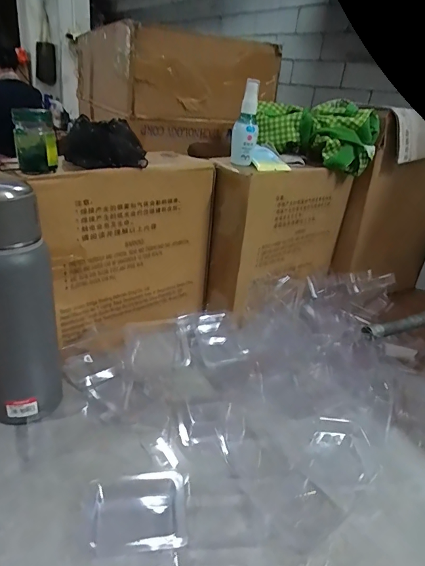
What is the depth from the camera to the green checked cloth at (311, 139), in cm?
68.4
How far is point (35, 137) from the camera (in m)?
0.43
